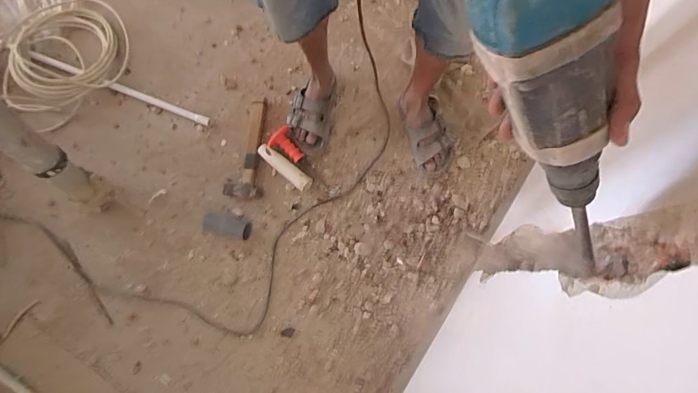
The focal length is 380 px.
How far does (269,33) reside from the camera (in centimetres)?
116.1

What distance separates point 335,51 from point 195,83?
43.9 centimetres

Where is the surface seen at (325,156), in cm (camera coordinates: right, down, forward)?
(-6.8, -11.3, 106.7)

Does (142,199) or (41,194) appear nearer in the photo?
(142,199)

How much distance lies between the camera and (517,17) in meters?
0.21

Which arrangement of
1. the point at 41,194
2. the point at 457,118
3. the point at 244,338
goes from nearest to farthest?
the point at 244,338
the point at 457,118
the point at 41,194

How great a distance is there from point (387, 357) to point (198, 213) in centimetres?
63.7

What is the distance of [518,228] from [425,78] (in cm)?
38.0

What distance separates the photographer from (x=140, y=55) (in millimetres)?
1146

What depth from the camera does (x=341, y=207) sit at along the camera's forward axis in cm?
103.9

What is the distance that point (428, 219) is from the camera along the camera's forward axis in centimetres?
101.8

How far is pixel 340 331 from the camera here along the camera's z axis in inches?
38.04

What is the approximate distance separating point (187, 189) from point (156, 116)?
26.6 cm

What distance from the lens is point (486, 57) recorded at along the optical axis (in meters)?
0.27

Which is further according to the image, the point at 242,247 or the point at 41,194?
the point at 41,194

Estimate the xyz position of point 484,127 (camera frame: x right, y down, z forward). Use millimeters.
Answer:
(383, -196, 1067)

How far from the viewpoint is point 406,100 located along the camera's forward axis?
101.4cm

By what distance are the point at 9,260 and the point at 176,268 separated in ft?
1.57

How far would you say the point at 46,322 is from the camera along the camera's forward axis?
990 mm

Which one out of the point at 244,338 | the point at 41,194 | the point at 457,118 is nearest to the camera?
the point at 244,338

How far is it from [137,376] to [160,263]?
0.28m

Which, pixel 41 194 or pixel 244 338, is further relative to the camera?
pixel 41 194

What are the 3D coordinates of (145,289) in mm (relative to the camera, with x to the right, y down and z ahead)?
(-541, 246, 1001)
